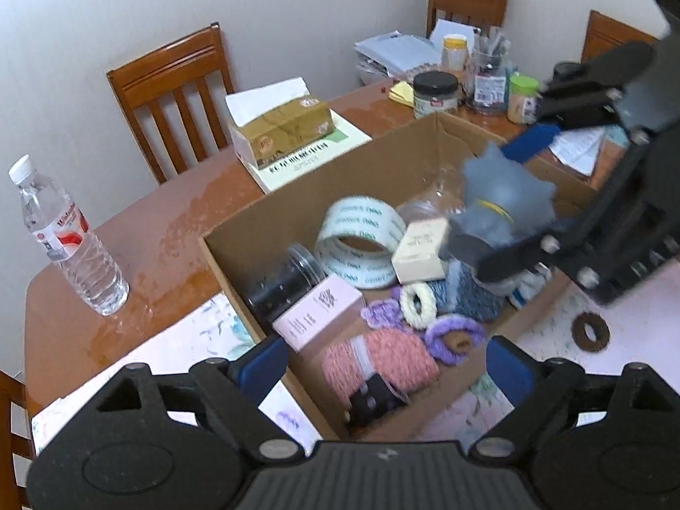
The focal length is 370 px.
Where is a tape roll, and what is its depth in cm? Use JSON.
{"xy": [359, 218], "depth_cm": 31.8}
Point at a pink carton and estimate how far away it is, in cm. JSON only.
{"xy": [332, 305], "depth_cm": 32.4}
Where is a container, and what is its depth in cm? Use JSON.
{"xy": [436, 88], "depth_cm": 51.2}
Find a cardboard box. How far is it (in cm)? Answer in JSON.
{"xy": [298, 122], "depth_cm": 48.5}
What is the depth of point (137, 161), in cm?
100.5
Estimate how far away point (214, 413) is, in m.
0.071
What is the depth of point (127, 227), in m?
0.471
